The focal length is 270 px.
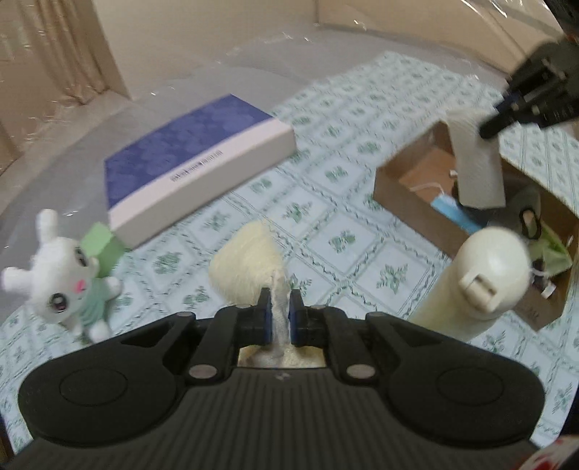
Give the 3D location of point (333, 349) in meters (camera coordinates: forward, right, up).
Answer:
(0.069, 0.014, -0.034)

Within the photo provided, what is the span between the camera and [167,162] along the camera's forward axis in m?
0.461

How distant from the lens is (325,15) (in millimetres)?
1279

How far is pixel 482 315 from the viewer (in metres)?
0.137

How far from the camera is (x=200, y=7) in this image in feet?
2.840

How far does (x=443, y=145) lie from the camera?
44.0cm

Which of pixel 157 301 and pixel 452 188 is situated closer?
pixel 157 301

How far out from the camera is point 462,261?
0.143 m

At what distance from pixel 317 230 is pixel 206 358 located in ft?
1.085

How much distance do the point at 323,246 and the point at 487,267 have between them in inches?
9.81

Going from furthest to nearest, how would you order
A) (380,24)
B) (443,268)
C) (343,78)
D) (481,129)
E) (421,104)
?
(380,24) → (343,78) → (421,104) → (443,268) → (481,129)

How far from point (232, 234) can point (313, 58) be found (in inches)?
31.95

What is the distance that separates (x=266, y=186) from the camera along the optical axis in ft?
1.499

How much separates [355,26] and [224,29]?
2.511 feet

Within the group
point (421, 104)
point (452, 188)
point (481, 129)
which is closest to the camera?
point (481, 129)

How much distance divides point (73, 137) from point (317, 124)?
112.1cm

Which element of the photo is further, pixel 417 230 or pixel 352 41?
pixel 352 41

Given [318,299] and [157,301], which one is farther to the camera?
[157,301]

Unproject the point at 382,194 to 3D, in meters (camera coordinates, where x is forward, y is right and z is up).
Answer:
(0.377, 0.147, 0.052)

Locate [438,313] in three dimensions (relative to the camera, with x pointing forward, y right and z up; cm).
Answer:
(17.9, 12.2, -6.6)

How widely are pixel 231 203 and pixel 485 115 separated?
0.386 meters

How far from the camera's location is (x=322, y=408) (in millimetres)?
47

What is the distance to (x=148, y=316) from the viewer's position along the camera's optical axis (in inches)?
13.36
